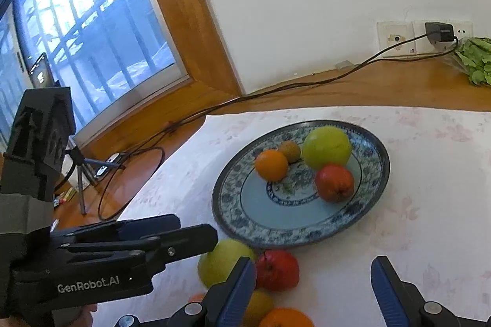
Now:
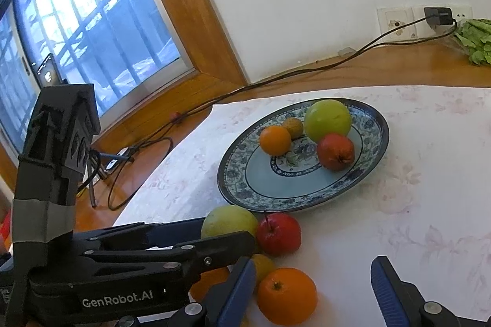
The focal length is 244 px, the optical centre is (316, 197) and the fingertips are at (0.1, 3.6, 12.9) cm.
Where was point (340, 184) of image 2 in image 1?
[339, 218]
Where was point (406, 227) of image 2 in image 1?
[405, 265]
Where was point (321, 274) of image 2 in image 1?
[319, 312]
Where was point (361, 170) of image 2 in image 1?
[360, 205]
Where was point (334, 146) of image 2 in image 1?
[334, 179]
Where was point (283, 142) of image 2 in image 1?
[280, 167]
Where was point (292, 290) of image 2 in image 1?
out of view
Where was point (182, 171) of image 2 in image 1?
[174, 188]
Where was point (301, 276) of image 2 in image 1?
[299, 315]
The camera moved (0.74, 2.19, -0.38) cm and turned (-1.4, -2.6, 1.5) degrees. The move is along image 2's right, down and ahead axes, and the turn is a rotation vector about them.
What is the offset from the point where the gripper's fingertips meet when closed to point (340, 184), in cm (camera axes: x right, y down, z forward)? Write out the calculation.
In image 1: (339, 218)
Lens distortion: small
Without the rotation = (339, 218) rotated by (1.4, 2.6, -1.5) degrees = (351, 211)
Parallax in y = 211 - 184 = 27 px
Pixels from centre = 211 - 197 = 14 px
Depth = (focal length × move down - pixels from centre × move ahead) / parallax = (244 × 2.19 - 14 × (-0.38)) / 27 = (534.36 - (-5.32)) / 27 = 539.68 / 27 = 20.0 cm
Right of the camera = (x - centre x) × depth / focal length = (340 - 316) × 20.0 / 244 = 2.0 cm
Down from the camera = (y - centre y) × depth / focal length = (184 - 197) × 20.0 / 244 = -1.1 cm
Offset = (right, down, depth) - fingertips = (2.0, -1.1, 20.0) - (0.1, 3.6, 12.9) = (1.9, -4.7, 7.1) cm
Between the fingers? no
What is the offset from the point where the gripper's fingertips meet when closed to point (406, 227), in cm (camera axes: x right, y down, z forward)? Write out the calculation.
In image 1: (405, 265)
Lens distortion: too large to triangulate
Estimated depth ≈ 16.0 cm
Right of the camera ≈ 6.3 cm
Down from the camera ≈ 2.1 cm
Offset = (right, down, depth) - fingertips = (6.3, 2.1, 16.0) - (0.1, 3.6, 12.9) = (6.2, -1.5, 3.1) cm
Between the fingers? no
